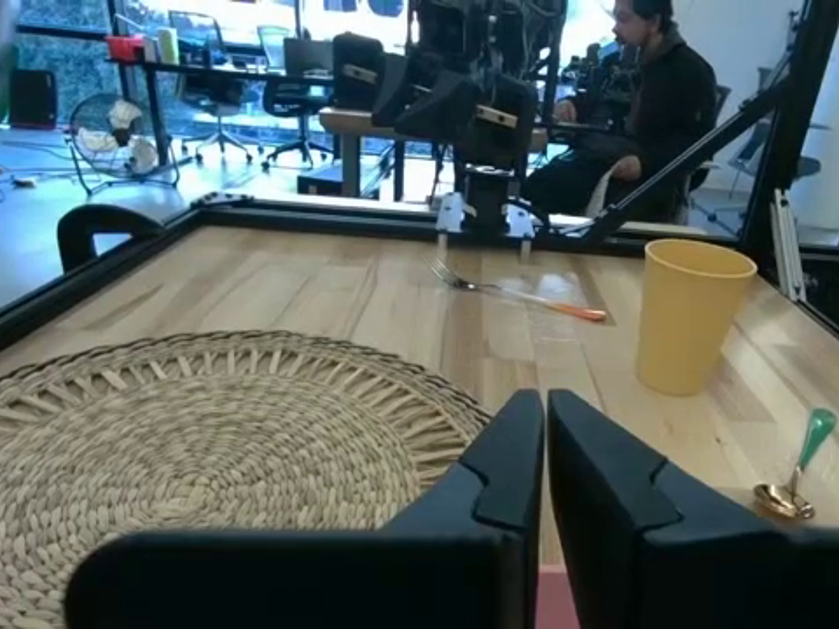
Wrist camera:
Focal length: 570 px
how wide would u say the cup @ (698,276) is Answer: about 6.6 cm
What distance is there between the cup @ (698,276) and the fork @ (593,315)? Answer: about 19.1 cm
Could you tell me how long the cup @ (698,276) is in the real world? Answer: about 11.9 cm
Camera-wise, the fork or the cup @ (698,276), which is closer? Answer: the cup
